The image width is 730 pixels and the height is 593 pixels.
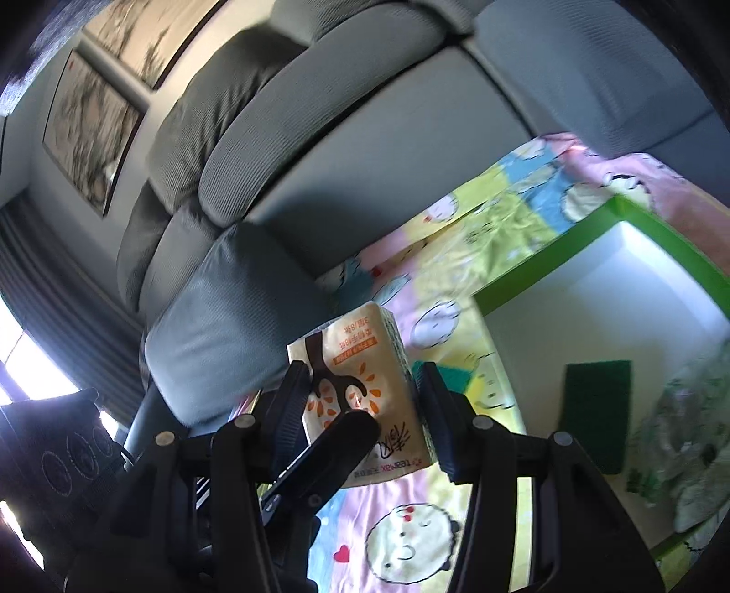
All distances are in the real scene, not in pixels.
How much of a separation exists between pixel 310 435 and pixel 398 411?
43 millimetres

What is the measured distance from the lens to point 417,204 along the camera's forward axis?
554mm

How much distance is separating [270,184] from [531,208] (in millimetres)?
557

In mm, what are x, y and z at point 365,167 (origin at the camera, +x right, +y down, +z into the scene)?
(0, -272, 543)

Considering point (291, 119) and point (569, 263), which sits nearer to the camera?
point (569, 263)

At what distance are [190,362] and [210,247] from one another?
0.31m

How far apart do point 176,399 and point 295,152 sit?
2.503 feet

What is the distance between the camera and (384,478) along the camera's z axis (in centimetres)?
9.5

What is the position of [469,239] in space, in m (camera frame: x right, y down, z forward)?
(0.175, -0.099, 0.444)

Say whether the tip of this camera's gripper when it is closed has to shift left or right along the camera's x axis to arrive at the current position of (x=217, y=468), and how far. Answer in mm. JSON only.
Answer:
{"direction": "left", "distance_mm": 39}

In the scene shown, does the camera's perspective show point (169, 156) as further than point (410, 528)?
Yes

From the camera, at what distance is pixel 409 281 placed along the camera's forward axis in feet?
1.62

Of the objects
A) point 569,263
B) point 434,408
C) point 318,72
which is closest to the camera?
point 434,408

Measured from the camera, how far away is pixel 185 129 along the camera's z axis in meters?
0.52

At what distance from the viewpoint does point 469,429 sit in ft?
0.24

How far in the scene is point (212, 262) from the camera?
0.56 m

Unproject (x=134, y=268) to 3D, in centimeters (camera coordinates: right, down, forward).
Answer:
(-84.5, -10.7, 76.3)

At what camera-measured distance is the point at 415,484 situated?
234 mm

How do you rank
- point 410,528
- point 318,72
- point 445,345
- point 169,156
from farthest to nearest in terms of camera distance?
point 169,156
point 318,72
point 445,345
point 410,528

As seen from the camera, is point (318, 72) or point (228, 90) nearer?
point (318, 72)

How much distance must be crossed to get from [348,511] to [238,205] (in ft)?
2.15

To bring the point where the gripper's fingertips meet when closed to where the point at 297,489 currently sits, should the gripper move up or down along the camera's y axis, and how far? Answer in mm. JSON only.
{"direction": "down", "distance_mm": 25}

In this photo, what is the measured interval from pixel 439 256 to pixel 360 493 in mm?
397

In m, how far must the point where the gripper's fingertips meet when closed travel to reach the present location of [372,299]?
0.45

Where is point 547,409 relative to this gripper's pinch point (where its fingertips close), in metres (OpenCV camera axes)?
(0.156, 0.061, 0.062)

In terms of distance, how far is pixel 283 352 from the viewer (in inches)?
20.90

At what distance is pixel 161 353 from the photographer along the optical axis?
0.68 meters
